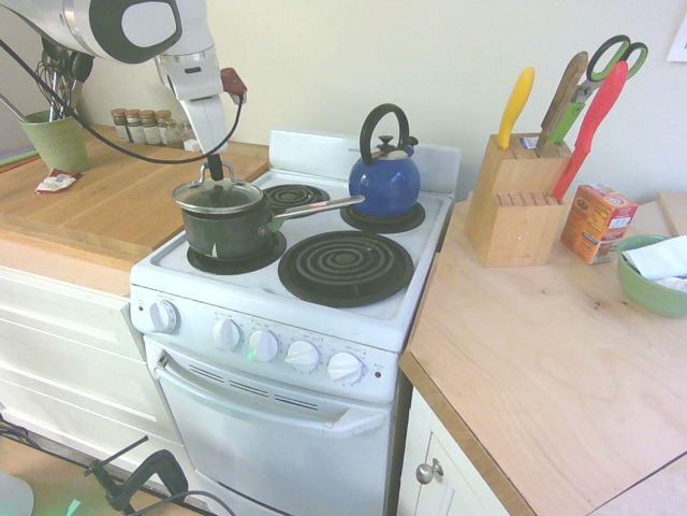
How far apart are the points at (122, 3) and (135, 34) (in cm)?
3.2
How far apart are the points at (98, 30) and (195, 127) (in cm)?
14.9
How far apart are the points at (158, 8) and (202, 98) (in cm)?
11.3
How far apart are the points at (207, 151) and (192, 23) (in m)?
0.16
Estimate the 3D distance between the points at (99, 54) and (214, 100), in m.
0.14
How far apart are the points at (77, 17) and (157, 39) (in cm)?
8.0
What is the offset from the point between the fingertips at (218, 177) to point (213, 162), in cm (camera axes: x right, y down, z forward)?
0.2, -1.8, -3.6
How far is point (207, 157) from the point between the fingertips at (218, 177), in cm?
5.4
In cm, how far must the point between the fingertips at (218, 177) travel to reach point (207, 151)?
14.5
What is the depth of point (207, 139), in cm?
58.4
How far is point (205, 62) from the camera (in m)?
0.57
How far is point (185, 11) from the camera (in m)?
0.53
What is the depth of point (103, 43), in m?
0.47
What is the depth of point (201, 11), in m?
0.55
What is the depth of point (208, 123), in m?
0.57
